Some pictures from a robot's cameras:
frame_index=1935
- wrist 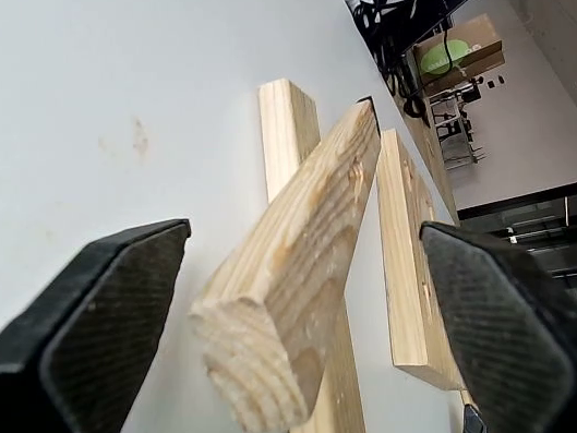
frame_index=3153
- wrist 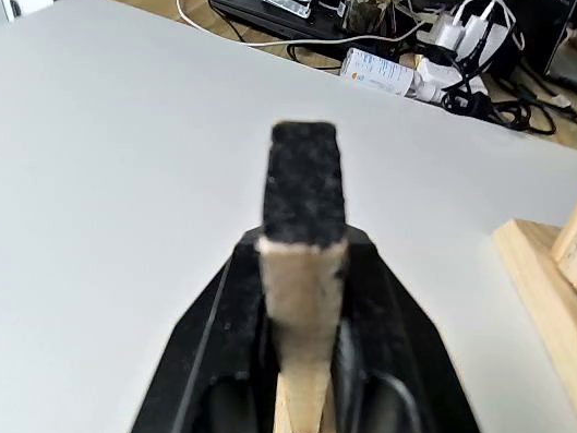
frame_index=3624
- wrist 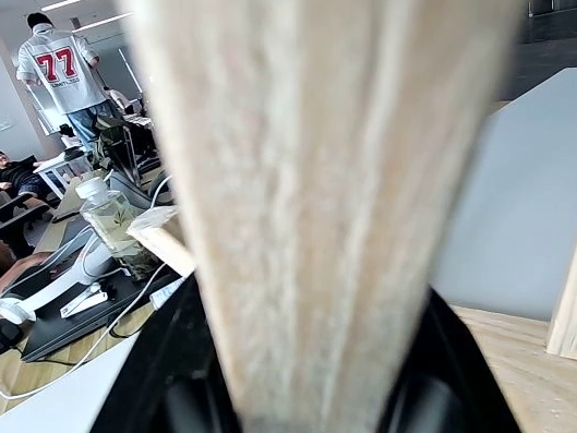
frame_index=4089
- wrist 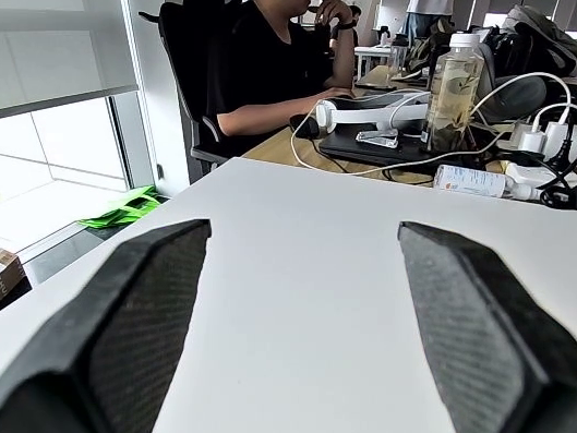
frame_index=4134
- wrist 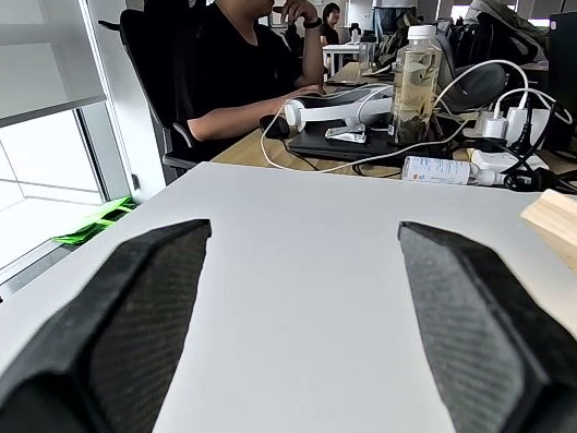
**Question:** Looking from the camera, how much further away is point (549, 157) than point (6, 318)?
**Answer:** 0.294 metres behind.

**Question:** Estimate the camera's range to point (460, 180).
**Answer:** The camera is 0.462 metres from point (460, 180).

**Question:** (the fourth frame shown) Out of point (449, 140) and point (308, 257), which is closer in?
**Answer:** Should be point (308, 257).

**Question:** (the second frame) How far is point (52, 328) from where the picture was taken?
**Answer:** Depth: 0.165 metres.

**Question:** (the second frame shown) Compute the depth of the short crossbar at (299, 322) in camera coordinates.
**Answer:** The depth is 0.060 metres.

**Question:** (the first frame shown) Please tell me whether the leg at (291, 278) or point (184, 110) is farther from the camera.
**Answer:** The farther one is point (184, 110).

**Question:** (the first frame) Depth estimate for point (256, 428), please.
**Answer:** Roughly 0.067 metres.

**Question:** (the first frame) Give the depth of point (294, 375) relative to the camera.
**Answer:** Estimated at 0.066 metres.

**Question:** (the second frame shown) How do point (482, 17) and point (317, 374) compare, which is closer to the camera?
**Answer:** Going with point (317, 374).

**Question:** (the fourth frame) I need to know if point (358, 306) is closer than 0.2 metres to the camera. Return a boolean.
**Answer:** False

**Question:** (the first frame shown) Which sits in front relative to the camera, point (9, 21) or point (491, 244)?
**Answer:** Point (491, 244) is the nearer one.

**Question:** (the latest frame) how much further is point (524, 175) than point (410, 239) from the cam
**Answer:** It's 0.364 metres deeper.

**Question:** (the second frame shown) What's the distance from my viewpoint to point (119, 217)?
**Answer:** Close to 0.214 metres.

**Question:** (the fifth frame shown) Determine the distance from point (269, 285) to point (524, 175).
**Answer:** I'd say 0.401 metres.

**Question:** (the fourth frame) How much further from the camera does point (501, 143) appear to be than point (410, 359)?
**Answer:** That's about 0.402 metres.

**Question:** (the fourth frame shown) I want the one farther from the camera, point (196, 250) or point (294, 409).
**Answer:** I think point (294, 409).

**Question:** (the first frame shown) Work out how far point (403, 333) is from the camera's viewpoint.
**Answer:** Looks like 0.241 metres.

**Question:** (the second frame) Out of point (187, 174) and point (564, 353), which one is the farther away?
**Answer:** The more distant is point (187, 174).

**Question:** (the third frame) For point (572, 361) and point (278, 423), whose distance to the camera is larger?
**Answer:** Point (572, 361) is deeper.

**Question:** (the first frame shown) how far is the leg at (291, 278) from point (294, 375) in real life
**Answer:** Close to 0.020 metres.

